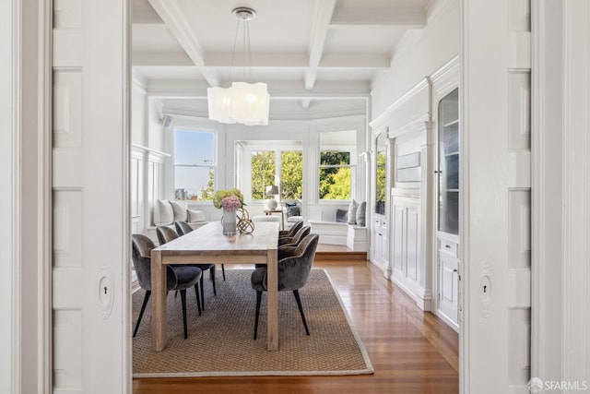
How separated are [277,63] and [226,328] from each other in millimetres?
3622

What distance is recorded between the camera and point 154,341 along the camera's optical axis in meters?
2.83

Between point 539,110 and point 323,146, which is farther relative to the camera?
point 323,146

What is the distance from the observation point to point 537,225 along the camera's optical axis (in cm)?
133

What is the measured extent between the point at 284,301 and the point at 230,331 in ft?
3.20

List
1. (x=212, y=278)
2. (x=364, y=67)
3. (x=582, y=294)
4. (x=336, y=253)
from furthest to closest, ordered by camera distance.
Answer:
(x=336, y=253) → (x=364, y=67) → (x=212, y=278) → (x=582, y=294)

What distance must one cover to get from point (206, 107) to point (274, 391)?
650 cm

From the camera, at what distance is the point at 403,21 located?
3.84 meters

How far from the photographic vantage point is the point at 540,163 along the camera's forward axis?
1315mm

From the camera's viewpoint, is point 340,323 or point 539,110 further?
point 340,323

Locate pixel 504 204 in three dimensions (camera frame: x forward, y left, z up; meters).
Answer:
(1.37, -0.77, -0.03)

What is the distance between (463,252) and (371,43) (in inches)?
160

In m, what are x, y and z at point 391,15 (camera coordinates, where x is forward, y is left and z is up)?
(3.82, -0.99, 1.86)

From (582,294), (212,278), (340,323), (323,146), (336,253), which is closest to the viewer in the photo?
(582,294)

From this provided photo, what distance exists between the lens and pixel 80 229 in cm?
135

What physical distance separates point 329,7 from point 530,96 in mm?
2585

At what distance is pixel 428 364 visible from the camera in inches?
103

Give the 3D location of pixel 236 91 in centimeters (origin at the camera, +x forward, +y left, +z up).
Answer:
(426, 67, 120)

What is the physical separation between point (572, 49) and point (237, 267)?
17.6 ft

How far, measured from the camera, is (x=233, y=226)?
12.5 feet

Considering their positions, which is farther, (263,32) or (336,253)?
(336,253)

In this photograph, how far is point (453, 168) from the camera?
3381 millimetres

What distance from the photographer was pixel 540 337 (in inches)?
51.8
